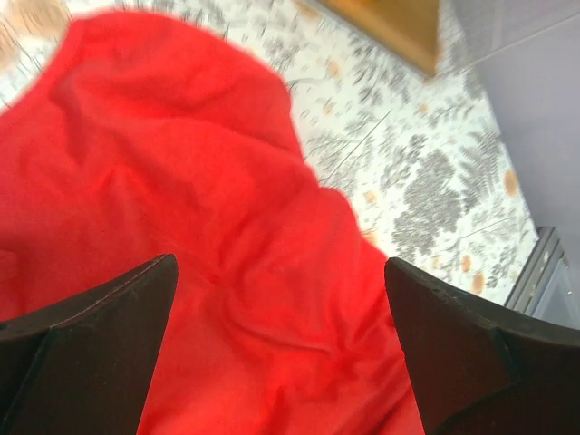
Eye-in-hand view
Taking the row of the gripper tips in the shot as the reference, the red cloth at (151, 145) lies above it.
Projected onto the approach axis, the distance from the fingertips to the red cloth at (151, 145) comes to 98 mm.
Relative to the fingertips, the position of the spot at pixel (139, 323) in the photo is lower.
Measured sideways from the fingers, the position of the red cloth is 83 mm left.
